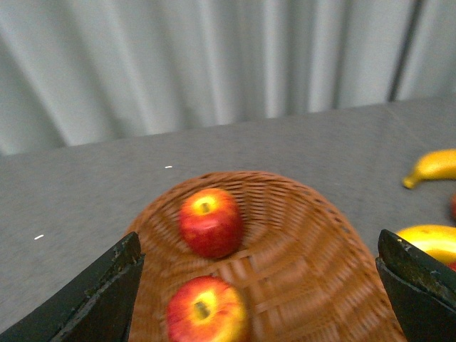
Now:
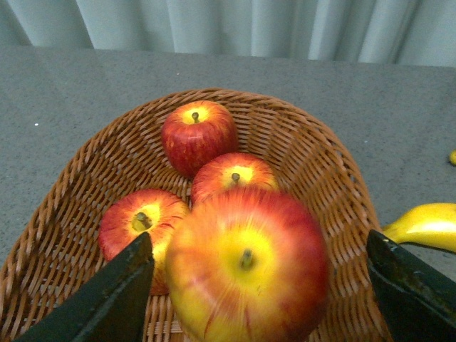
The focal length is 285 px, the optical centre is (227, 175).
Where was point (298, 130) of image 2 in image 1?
[287, 195]
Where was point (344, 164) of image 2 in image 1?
[335, 219]
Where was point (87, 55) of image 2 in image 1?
[65, 154]
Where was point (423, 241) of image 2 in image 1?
hidden
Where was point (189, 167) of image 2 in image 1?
[210, 250]
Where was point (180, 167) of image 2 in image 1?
[201, 251]
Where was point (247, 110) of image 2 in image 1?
[240, 186]
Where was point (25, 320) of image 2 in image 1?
out of view
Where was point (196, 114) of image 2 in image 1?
[206, 204]
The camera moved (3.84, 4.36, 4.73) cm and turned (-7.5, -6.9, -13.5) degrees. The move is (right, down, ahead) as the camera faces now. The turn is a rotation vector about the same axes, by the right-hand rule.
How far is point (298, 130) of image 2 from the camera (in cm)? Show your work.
In image 1: (287, 195)
Lens distortion: small
Corrected for the turn = (287, 195) rotated by (7.5, 6.9, 13.5) degrees = (321, 176)
Disparity in y = 176 − 130 = 46 px
Pixels from centre = 176 − 175 = 1 px
Depth = (focal length × move down − pixels from centre × move ahead) ÷ disparity = (285 × 4.36 − 1 × 4.73) ÷ 46 = (1242.6 − 4.73) ÷ 46 = 1237.87 ÷ 46 = 26.9 cm
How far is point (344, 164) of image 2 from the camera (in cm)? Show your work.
In image 1: (335, 219)
Lens distortion: small
Corrected for the turn = (335, 219) rotated by (7.5, 6.9, 13.5) degrees = (364, 212)
Disparity in y = 212 − 164 = 48 px
Pixels from centre = 212 − 175 = 37 px
Depth = (focal length × move down − pixels from centre × move ahead) ÷ disparity = (285 × 4.36 − 37 × 4.73) ÷ 48 = (1242.6 − 175.01) ÷ 48 = 1067.59 ÷ 48 = 22.2 cm
